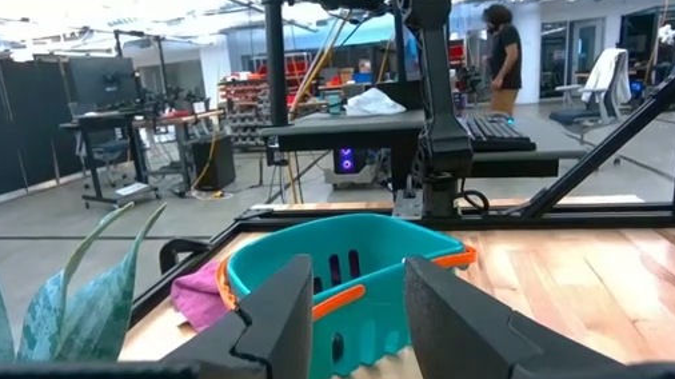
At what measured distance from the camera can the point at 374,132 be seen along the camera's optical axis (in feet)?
3.311

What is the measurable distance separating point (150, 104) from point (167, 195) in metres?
0.830

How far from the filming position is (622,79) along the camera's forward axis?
12.357 ft

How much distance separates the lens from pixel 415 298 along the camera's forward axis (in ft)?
0.313

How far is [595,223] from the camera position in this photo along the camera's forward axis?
0.669 metres

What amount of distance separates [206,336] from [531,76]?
534.2cm

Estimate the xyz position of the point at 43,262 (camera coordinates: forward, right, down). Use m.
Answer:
(2.579, -1.827, 0.451)

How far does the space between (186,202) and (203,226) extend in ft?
2.257

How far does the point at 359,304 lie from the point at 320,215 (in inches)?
17.33

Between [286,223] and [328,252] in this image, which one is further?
[286,223]

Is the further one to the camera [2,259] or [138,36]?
[138,36]

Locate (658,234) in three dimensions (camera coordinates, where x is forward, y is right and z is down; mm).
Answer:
(627, 457, 64)

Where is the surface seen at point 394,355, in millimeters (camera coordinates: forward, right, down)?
(402, 53, 155)

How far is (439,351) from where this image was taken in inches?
3.25

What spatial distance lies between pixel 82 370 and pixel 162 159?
4.409 metres

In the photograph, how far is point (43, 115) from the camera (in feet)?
14.009

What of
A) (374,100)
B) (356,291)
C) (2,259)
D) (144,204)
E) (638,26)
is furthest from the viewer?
(638,26)

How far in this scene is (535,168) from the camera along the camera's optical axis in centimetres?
84.4

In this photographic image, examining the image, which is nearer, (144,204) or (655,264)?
(655,264)

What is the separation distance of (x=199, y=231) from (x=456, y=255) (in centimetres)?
268.4

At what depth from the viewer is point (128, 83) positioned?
3709mm

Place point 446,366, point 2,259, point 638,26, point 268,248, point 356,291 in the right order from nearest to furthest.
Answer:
point 446,366
point 356,291
point 268,248
point 2,259
point 638,26

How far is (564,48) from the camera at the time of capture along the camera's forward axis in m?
4.702
